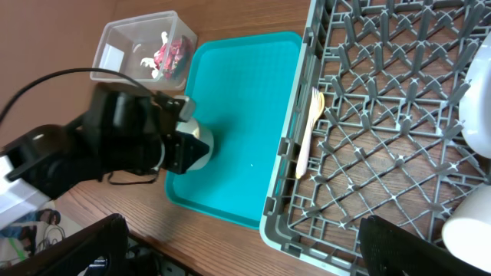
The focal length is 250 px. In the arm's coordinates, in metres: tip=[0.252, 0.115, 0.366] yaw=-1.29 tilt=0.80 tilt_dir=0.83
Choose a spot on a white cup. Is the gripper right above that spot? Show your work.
White cup: at (466, 231)
Going straight down, the gripper lands at: (348, 202)
Error right in the picture ≈ 0.122 m
Error up in the picture ≈ -0.023 m
Picture right, in the arm's axes = (cos(yaw), sin(yaw)) = (cos(-1.29), sin(-1.29)) = (0.277, -0.961)
Picture up, in the arm's axes = (-sin(yaw), cos(yaw)) = (0.961, 0.277)
Move = error right × picture right + error up × picture up = 0.122 × (0.277, -0.961) + (-0.023) × (0.961, 0.277) = (0.012, -0.124) m
New position = tip + move = (0.252, 0.115) + (0.012, -0.124) = (0.264, -0.009) m
Distance to move = √(0.012² + (-0.124)²) = 0.125 m
Lined up (within 0.02 m)? 0.125 ≥ 0.02, so no
